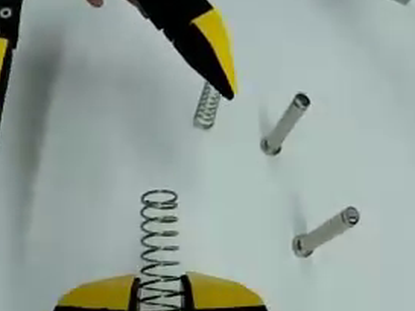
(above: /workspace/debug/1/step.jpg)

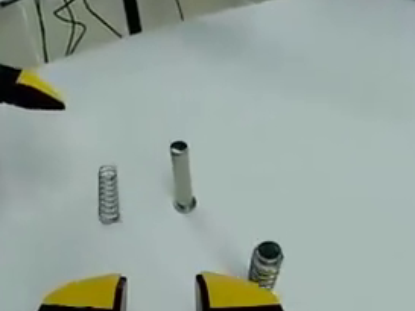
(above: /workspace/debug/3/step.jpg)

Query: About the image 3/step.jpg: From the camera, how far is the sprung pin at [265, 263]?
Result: 0.145 m
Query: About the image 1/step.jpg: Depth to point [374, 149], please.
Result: 0.287 m
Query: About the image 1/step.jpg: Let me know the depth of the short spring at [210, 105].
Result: 0.253 m
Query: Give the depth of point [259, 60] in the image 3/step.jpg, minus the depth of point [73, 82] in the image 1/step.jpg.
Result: 0.198 m
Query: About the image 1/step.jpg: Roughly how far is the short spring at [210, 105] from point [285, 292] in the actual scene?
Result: 0.150 m
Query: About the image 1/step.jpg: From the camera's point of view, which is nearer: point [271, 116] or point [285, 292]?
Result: point [285, 292]
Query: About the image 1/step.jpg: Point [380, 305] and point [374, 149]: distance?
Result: 0.148 m
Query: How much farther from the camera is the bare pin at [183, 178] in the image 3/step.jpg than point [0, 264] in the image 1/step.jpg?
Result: 0.063 m
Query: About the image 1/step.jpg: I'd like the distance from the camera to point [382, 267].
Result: 0.220 m
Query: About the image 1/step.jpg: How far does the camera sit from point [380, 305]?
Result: 0.202 m
